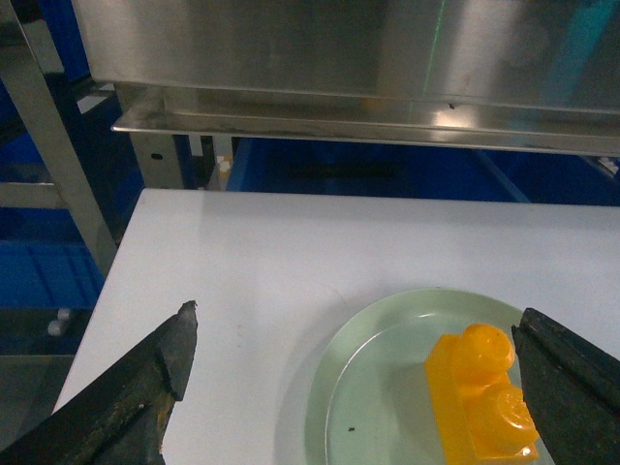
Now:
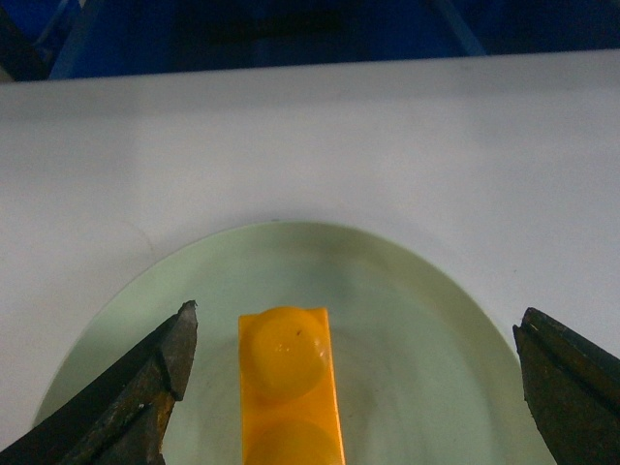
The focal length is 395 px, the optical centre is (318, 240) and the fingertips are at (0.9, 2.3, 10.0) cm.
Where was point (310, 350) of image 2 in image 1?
[506, 343]
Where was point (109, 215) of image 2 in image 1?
[310, 279]
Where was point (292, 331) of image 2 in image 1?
[494, 333]
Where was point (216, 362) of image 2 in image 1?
[402, 379]
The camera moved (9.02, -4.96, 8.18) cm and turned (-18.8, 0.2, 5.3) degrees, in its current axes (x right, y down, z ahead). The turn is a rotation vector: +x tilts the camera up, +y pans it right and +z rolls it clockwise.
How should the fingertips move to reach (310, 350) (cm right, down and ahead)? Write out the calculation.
Same point in image 1: (506, 343)
Lens distortion: small
Corrected for the turn = (506, 343) rotated by (18.8, -0.2, -5.3) degrees = (503, 194)
Shift in x = 503 - 310 = 193 px
Pixels from centre = 503 - 318 = 185 px
Depth = (focal length * move right - pixels from centre * move ahead) / shift = (395 * 9.02 - 185 * 8.18) / 193 = (3562.9 - 1513.3) / 193 = 2049.6 / 193 = 10.6 cm
Right of the camera = (x - centre x) * depth / focal length = (310 - 318) * 10.6 / 395 = -0.2 cm
Down from the camera = (y - centre y) * depth / focal length = (350 - 240) * 10.6 / 395 = 3.0 cm
Offset = (right, down, depth) - fingertips = (-0.2, 3.0, 10.6) - (0.9, 2.3, 10.0) = (-1.1, 0.7, 0.6) cm
Between the fingers? yes
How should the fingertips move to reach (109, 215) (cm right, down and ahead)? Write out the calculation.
Same point in image 1: (310, 279)
Lens distortion: small
Corrected for the turn = (310, 279) rotated by (18.8, -0.2, -5.3) degrees = (306, 148)
Shift in x = 306 - 109 = 197 px
Pixels from centre = 306 - 318 = -12 px
Depth = (focal length * move right - pixels from centre * move ahead) / shift = (395 * 9.02 - (-12) * 8.18) / 197 = (3562.9 - (-98.16)) / 197 = 3661.06 / 197 = 18.6 cm
Right of the camera = (x - centre x) * depth / focal length = (109 - 318) * 18.6 / 395 = -9.8 cm
Down from the camera = (y - centre y) * depth / focal length = (215 - 240) * 18.6 / 395 = -1.2 cm
Offset = (right, down, depth) - fingertips = (-9.8, -1.2, 18.6) - (0.9, 2.3, 10.0) = (-10.7, -3.5, 8.6) cm
Between the fingers? no
